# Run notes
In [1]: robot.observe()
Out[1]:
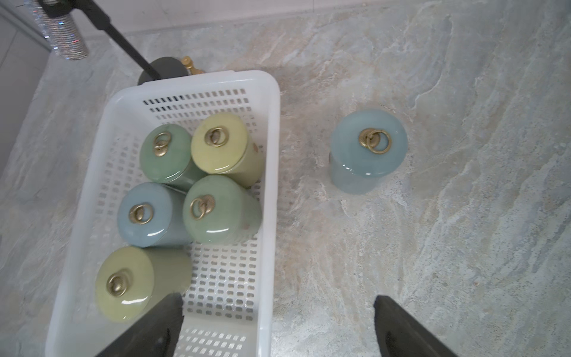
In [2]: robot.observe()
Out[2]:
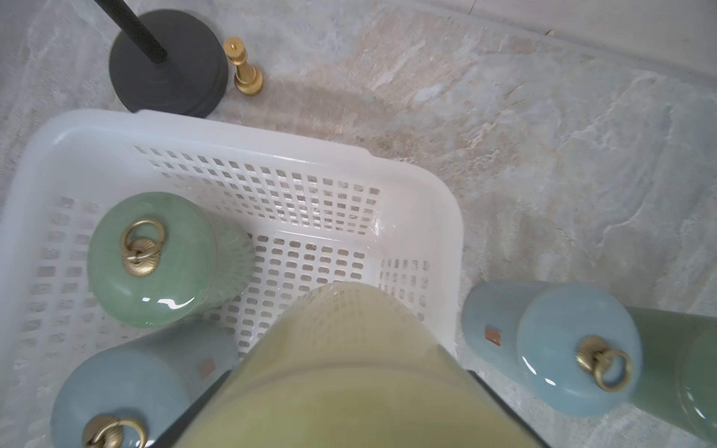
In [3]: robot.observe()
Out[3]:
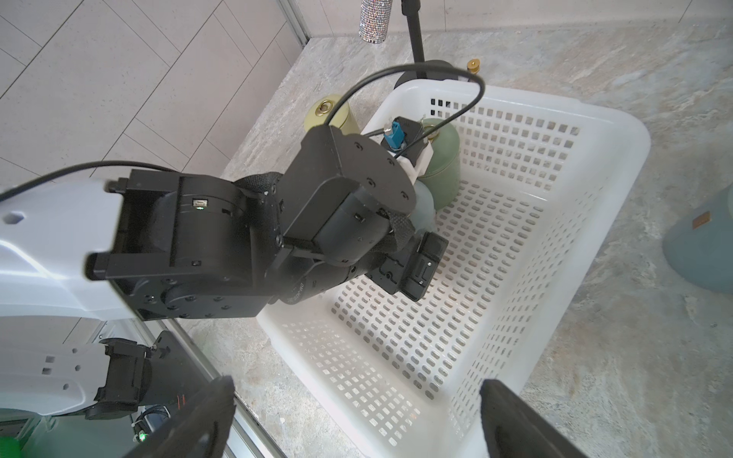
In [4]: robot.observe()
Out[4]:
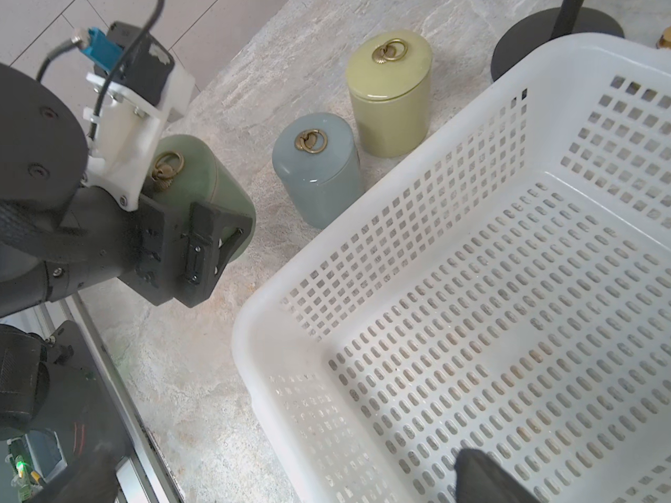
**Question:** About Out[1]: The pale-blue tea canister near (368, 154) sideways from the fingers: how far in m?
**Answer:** Right by 0.098 metres

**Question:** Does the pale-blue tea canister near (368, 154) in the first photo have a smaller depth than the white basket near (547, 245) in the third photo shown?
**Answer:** Yes

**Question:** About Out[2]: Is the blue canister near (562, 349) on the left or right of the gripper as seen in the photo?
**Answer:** Right

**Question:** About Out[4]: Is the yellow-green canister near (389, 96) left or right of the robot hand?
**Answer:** Right

